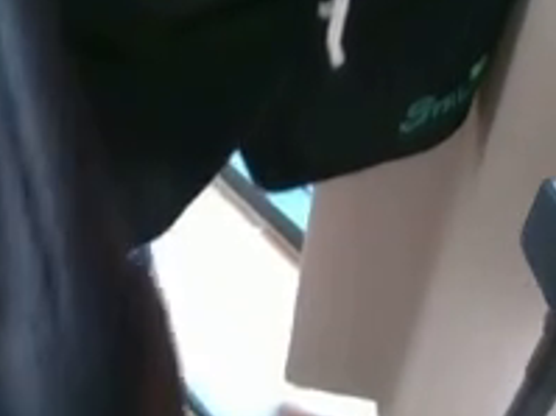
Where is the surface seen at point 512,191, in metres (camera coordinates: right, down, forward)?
(0.210, -0.014, 0.870)

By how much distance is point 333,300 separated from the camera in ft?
3.746

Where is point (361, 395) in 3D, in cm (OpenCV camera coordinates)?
(10.8, 25.0, 122.0)

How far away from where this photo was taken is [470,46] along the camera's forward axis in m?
0.775

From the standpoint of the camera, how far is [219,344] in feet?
4.592

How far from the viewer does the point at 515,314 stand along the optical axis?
3.140ft

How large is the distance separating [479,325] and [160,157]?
48.4cm

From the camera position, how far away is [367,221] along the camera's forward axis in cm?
102.2

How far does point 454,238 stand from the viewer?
0.955 meters

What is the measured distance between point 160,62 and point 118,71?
1.19 inches

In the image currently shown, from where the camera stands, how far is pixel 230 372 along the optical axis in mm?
1370

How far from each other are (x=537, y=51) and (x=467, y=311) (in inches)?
12.68

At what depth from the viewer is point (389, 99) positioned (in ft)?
2.535

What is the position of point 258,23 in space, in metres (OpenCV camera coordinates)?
(-0.015, -0.128, 0.648)

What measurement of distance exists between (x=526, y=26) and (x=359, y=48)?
15.2cm

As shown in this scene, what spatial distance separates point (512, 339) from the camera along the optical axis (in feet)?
3.230
